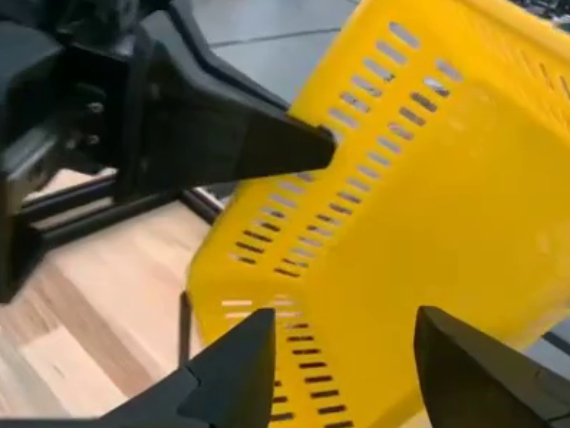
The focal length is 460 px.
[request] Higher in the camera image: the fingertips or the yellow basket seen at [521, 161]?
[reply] The yellow basket seen at [521, 161] is higher in the camera image.
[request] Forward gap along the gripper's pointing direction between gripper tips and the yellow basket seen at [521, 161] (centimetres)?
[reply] 6.8 centimetres ahead.
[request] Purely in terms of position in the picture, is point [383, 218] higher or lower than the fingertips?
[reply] In the picture, point [383, 218] appears higher than the fingertips.
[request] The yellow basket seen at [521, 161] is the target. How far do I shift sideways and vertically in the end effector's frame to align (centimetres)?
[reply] The sideways and vertical offset from the gripper's axis to the yellow basket seen at [521, 161] is 6.6 centimetres to the right and 2.8 centimetres up.
